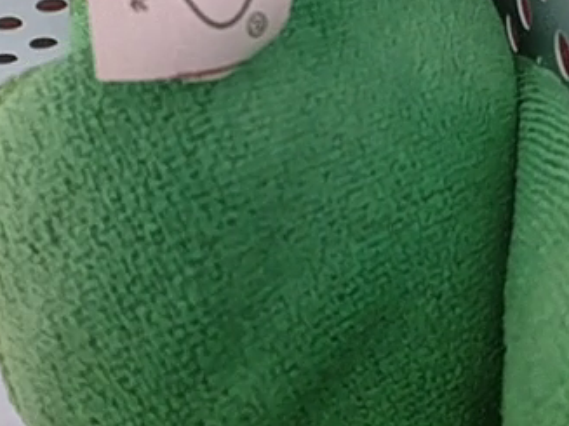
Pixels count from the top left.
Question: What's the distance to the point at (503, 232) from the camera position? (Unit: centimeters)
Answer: About 7.8 centimeters

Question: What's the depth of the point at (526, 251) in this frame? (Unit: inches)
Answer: About 2.7 inches

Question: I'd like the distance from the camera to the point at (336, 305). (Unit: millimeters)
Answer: About 74 millimeters

